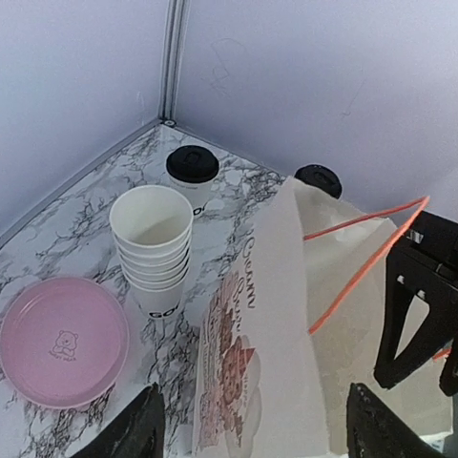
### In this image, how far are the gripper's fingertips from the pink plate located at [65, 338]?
16.2 inches

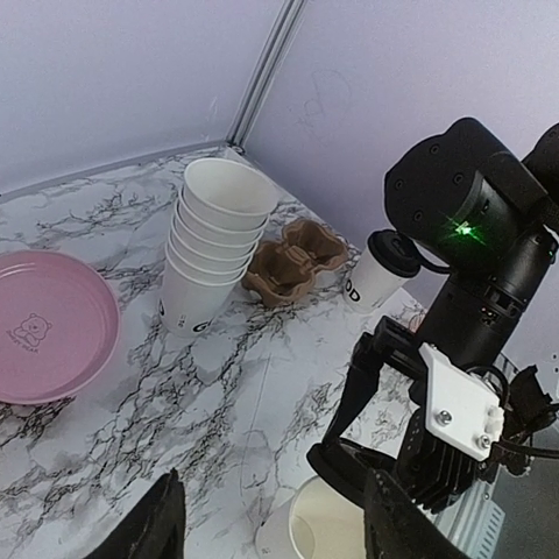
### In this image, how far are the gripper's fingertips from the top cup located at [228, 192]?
12.3 inches

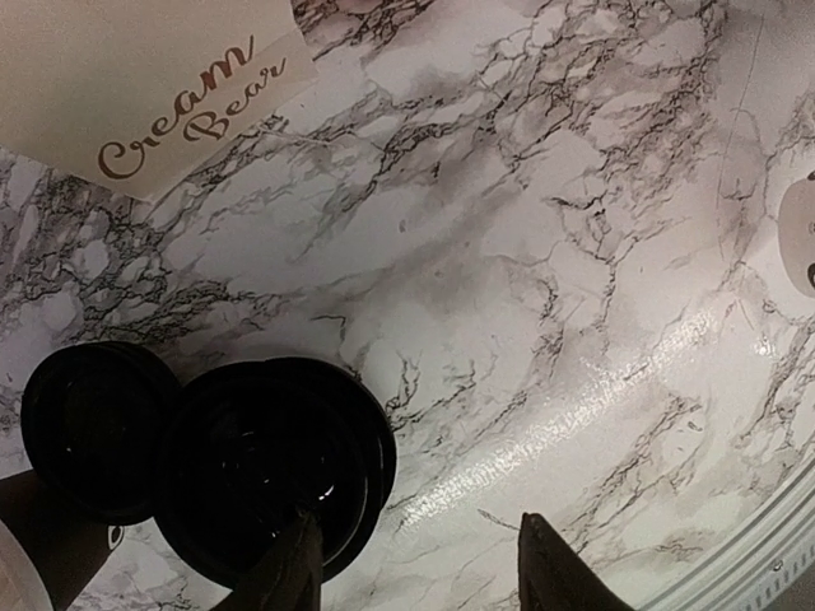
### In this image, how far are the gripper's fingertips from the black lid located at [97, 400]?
6.9 inches

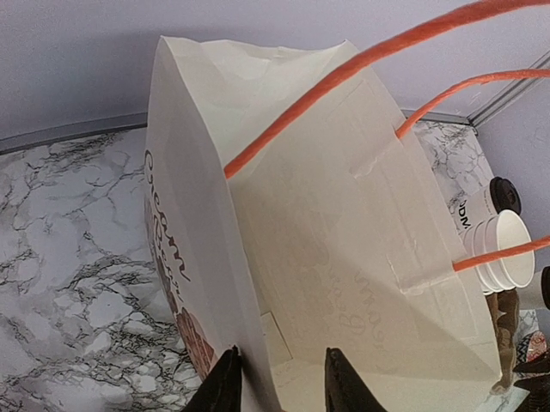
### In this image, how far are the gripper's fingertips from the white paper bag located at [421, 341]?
5.6 inches

